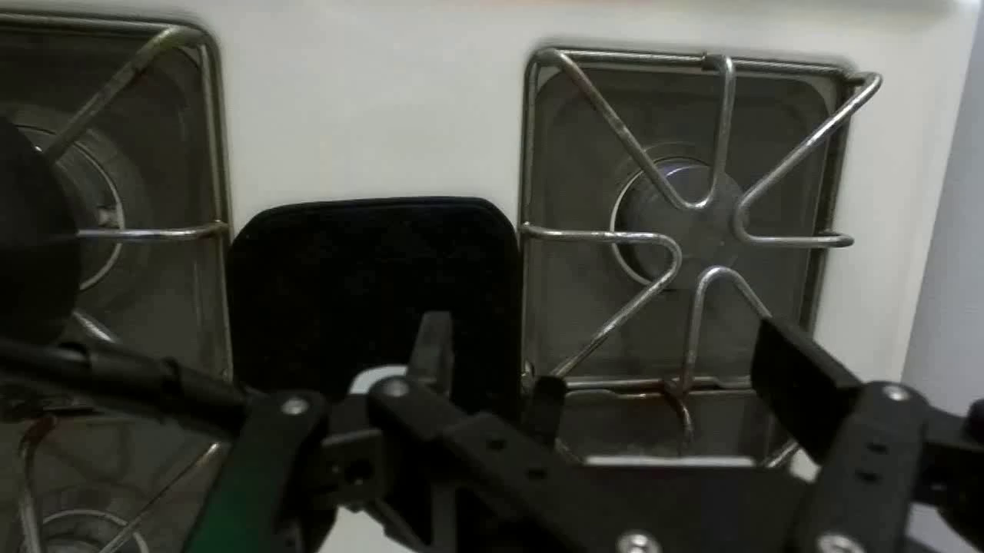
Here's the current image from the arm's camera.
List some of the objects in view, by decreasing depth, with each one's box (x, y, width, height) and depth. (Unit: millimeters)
metal burner grate: [519, 48, 363, 407], 394 mm
white gas stove: [0, 0, 978, 395], 336 mm
metal burner grate: [0, 14, 231, 325], 305 mm
metal burner grate: [0, 15, 230, 538], 295 mm

